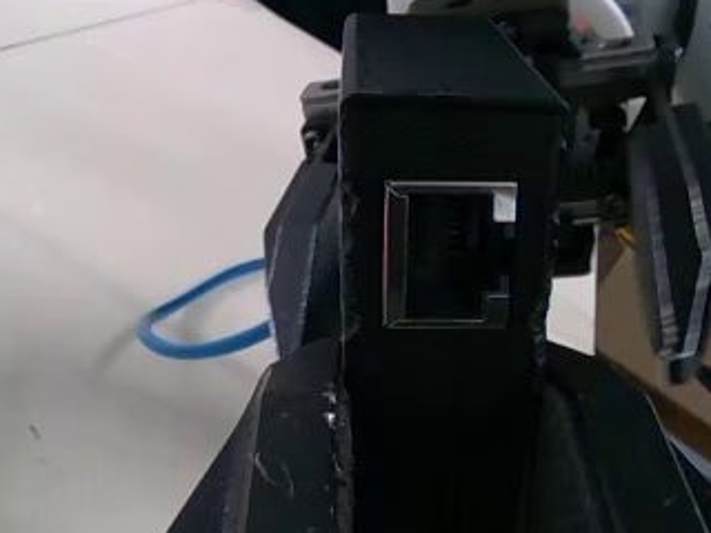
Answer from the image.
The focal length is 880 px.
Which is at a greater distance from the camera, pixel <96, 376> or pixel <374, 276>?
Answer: I think pixel <96, 376>.
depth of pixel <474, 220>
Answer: It's 0.087 m away.
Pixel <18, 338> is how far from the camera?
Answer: It's about 0.297 m away.
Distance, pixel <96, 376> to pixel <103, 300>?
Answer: It comes to 0.044 m.
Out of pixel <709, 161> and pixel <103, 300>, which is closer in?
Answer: It's pixel <709, 161>.
